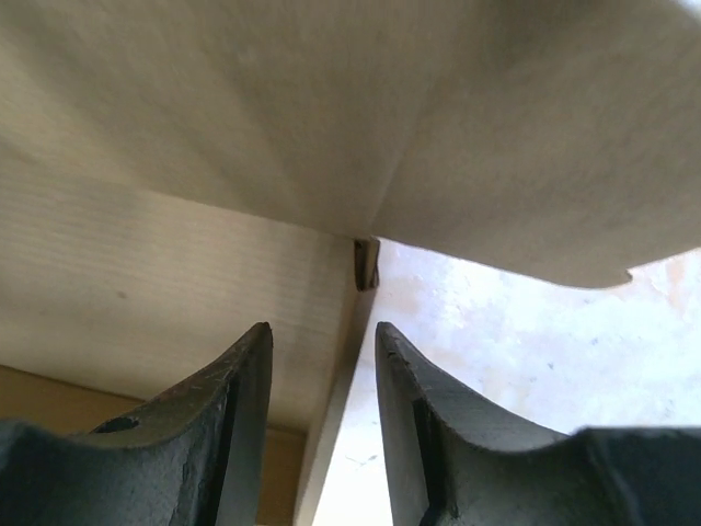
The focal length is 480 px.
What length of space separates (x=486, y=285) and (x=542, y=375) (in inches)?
1.75

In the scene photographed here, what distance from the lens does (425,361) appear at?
0.363 feet

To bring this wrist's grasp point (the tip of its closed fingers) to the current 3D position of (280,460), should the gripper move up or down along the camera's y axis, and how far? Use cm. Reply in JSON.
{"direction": "down", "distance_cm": 5.7}

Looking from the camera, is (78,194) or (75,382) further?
(75,382)

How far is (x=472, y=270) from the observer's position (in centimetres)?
17.6

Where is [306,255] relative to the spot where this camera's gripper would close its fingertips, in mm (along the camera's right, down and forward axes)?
(-8, -24, 25)

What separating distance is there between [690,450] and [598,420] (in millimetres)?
182

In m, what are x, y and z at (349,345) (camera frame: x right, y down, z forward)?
(0.000, 0.031, 0.180)

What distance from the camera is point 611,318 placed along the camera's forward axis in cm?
18.0

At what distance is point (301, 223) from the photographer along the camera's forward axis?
168 millimetres

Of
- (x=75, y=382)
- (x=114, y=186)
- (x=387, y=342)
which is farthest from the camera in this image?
(x=75, y=382)

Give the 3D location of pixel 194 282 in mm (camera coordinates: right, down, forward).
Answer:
(-59, 7, 177)

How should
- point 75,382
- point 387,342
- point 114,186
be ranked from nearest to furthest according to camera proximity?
point 387,342
point 114,186
point 75,382

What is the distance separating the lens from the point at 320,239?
172mm

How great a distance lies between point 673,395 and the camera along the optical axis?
188 mm

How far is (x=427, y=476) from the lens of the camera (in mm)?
69

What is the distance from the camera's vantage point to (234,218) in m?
0.170

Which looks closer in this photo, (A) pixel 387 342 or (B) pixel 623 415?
(A) pixel 387 342

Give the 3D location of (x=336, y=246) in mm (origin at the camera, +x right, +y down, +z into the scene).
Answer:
(-5, -6, 172)

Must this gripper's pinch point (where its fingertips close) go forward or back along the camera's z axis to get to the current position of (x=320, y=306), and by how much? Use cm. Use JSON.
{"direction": "forward", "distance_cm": 3.1}

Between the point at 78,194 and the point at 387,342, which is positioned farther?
the point at 78,194

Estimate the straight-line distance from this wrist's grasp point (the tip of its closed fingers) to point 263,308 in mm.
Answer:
40

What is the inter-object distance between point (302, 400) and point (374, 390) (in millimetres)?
29

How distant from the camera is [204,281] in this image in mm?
177

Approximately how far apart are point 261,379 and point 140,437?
0.056 metres

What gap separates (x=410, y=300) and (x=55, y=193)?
13.7 centimetres

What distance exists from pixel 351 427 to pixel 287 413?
0.027 m
